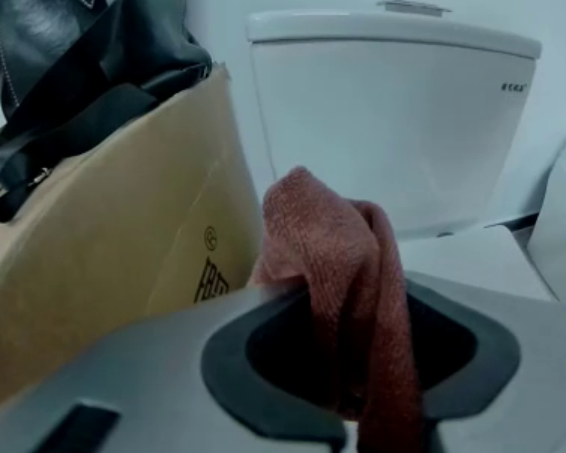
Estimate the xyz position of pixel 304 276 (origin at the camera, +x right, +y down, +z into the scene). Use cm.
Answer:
(0.8, 2.0, 9.2)

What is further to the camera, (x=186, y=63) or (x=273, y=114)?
(x=186, y=63)

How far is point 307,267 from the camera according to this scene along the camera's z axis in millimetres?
85

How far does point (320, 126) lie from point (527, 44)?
27.1 cm

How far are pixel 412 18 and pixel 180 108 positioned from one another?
0.866ft

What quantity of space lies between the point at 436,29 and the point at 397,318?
237 mm

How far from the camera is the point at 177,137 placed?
246mm

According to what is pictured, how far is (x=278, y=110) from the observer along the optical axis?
211 millimetres

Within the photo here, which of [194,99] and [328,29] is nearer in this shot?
[328,29]

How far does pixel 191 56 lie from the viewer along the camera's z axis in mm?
248

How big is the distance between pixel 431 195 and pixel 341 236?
0.848 feet

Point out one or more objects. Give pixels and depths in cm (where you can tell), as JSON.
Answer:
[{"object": "black bag", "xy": [87, 38]}, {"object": "cardboard box", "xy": [75, 266]}, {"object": "reddish-brown cloth", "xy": [347, 339], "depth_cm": 8.7}]

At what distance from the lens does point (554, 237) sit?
41.3cm

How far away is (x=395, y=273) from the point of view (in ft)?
0.271

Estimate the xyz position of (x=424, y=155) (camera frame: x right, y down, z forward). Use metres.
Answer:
(0.164, -0.080, 0.222)

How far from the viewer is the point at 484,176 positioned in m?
0.235

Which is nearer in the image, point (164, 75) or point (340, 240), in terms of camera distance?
point (340, 240)

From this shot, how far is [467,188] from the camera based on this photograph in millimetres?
252
